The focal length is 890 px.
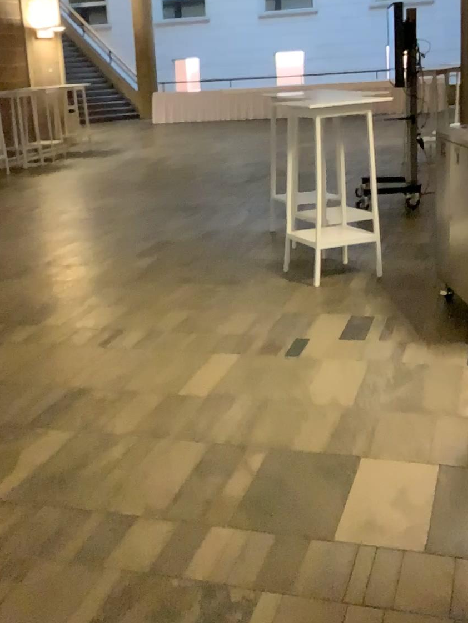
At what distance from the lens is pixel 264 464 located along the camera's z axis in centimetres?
339

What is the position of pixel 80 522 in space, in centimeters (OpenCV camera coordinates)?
(-51, 71, 303)

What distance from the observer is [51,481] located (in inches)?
131

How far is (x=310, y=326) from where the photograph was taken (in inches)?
195

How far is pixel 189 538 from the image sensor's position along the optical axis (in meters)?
2.90

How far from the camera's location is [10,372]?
14.6 feet

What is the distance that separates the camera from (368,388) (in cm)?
406

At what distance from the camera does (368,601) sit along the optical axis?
2563mm

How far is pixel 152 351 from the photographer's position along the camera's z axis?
15.3ft

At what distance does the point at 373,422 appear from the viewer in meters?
3.71
